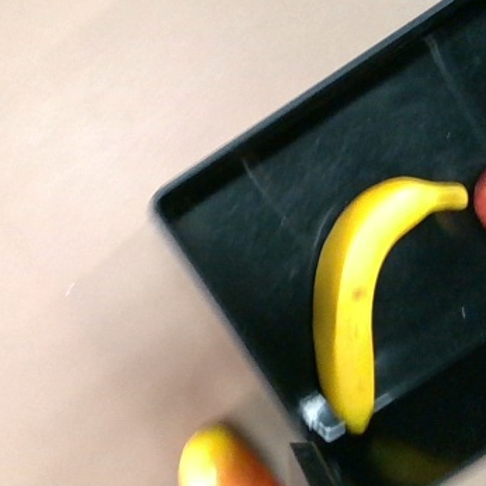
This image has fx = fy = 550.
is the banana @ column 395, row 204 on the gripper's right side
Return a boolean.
true

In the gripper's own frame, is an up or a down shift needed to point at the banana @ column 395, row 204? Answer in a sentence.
Move the gripper up.

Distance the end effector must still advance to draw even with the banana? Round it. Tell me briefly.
Looks like 23 centimetres.

